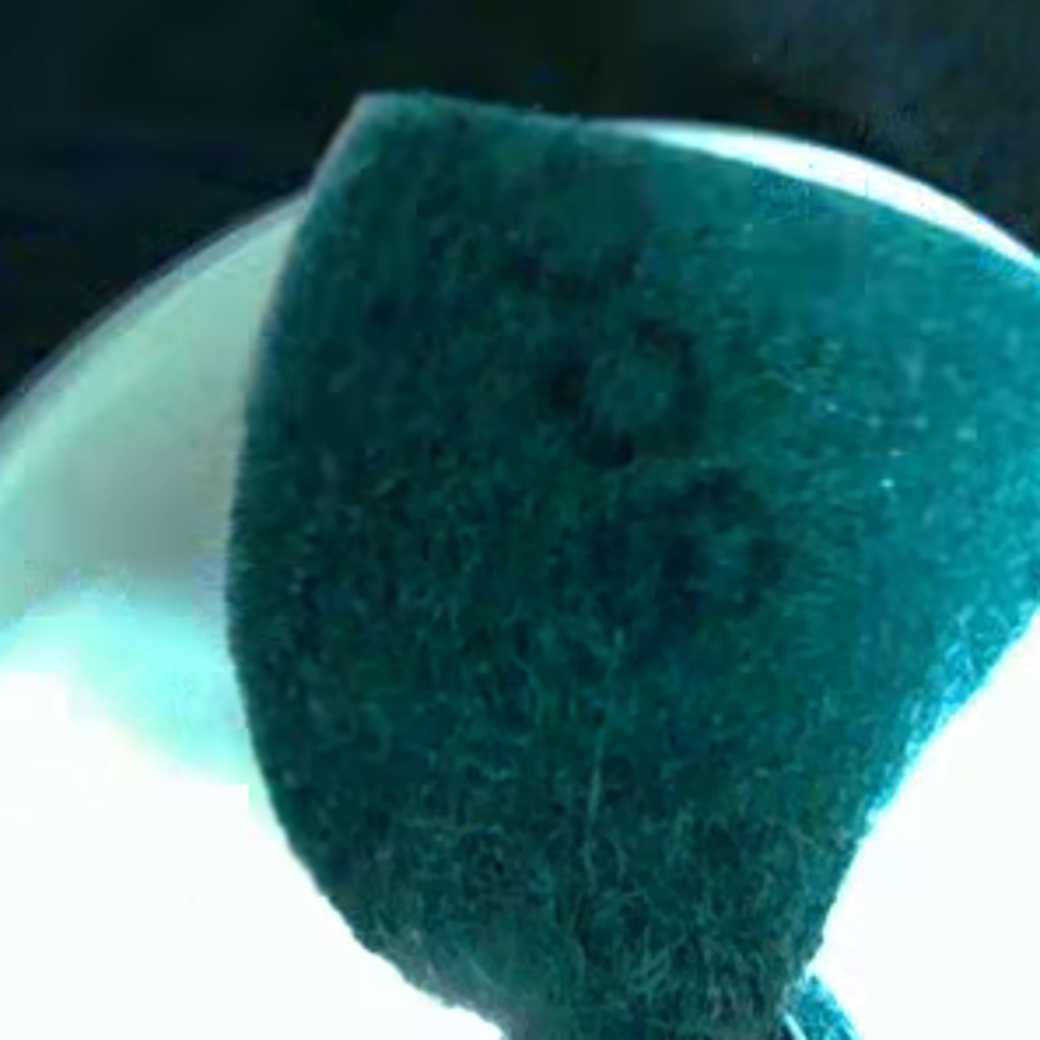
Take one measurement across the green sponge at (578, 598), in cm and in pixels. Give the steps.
Physical size ~ 6.3 cm
Opposite edges: (352, 926), (857, 198)
Size in pixels = sqrt((857 - 352)**2 + (926 - 198)**2) = 886 px
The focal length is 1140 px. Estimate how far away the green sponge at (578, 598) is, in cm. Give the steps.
Distance = focal length * physical size / size in pixels = 1140 * 6.3 / 886 = 8.1 cm
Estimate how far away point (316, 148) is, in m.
0.12
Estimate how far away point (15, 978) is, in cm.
13.4
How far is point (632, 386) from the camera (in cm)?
7.8
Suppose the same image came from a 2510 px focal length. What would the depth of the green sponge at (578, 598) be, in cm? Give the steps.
Distance = focal length * physical size / size in pixels = 2510 * 6.3 / 886 = 17.8 cm
